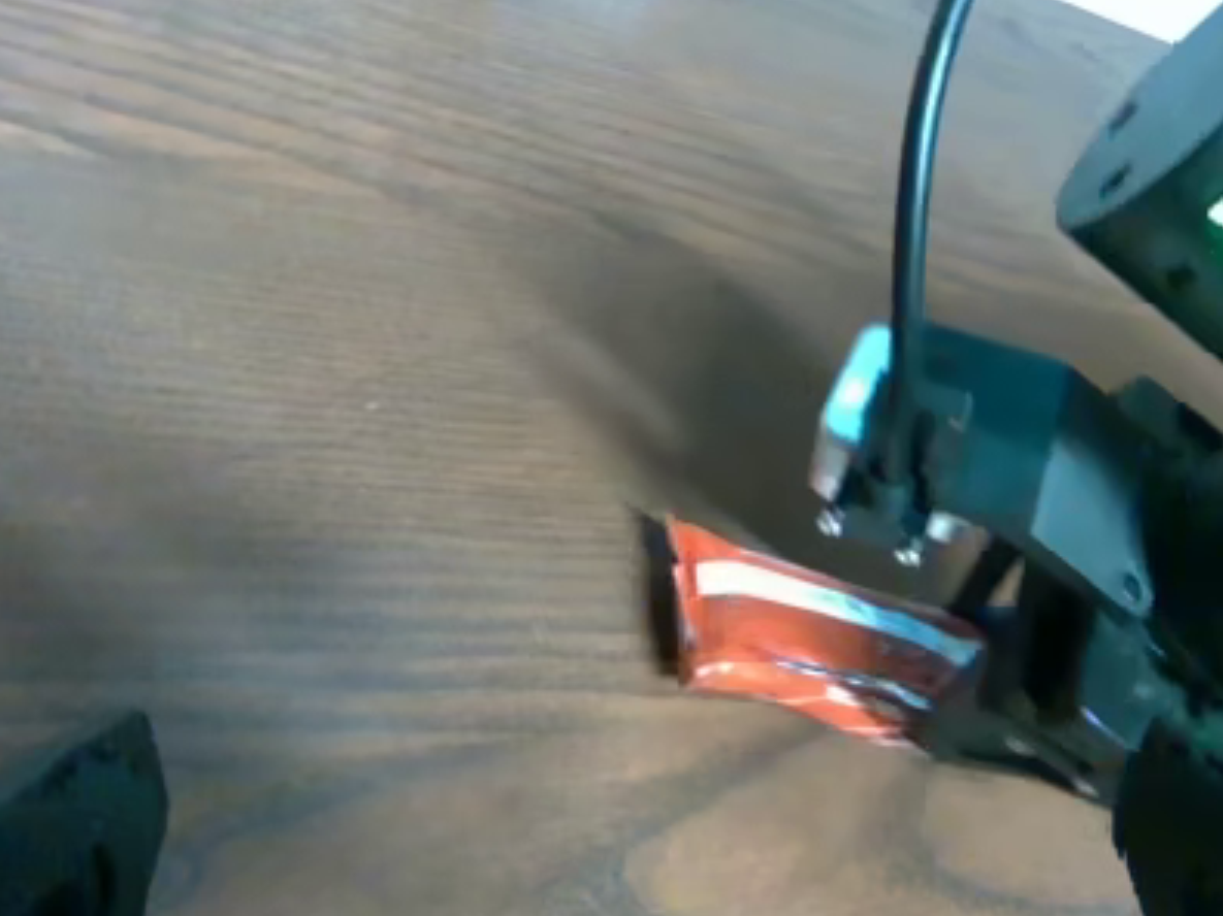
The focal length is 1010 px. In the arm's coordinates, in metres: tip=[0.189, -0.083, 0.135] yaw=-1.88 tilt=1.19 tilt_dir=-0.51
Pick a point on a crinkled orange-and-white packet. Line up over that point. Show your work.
Crinkled orange-and-white packet: at (797, 642)
Going straight down, the gripper lands: below the image
Gap right in the image ≈ 0.120 m
Gap up in the image ≈ 0.101 m
Image right, in the arm's axes = (cos(yaw), sin(yaw)) = (cos(-1.88), sin(-1.88)) = (-0.304, -0.953)
Image up, in the arm's axes = (-sin(yaw), cos(yaw)) = (0.953, -0.304)
Move = gap right × image right + gap up × image up = 0.120 × (-0.304, -0.953) + 0.101 × (0.953, -0.304) = (0.060, -0.145) m
Target = tip + move = (0.189, -0.083) + (0.060, -0.145) = (0.249, -0.228) m
Length of the move = √(0.060² + (-0.145)²) = 0.157 m
Lined up to begin with (within 0.02 m)? 0.157 ≥ 0.02, so no
